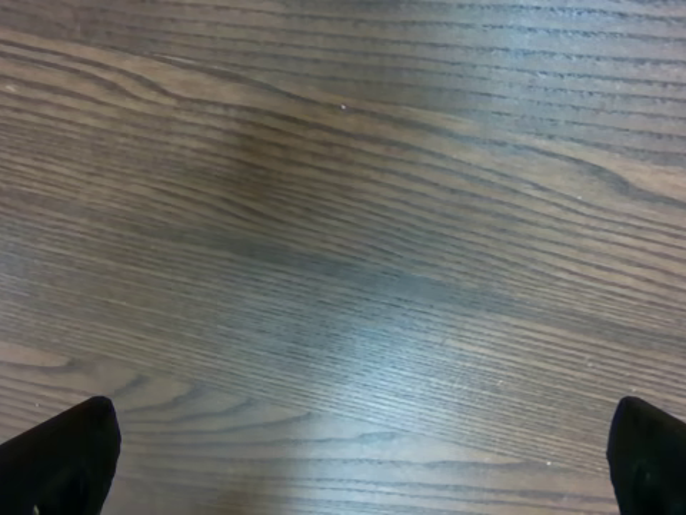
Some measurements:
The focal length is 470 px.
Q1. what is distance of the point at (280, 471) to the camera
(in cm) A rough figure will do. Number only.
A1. 27

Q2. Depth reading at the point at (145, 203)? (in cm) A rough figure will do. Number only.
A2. 22

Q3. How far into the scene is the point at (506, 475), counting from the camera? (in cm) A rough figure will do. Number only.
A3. 25

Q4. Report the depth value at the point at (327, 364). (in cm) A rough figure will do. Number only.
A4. 24

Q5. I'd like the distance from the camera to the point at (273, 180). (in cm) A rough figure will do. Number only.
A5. 21

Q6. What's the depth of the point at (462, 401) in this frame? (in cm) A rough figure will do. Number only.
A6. 24

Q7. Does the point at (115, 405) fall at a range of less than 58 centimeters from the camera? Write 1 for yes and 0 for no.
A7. 1

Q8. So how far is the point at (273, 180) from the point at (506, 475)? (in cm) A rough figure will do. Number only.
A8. 20

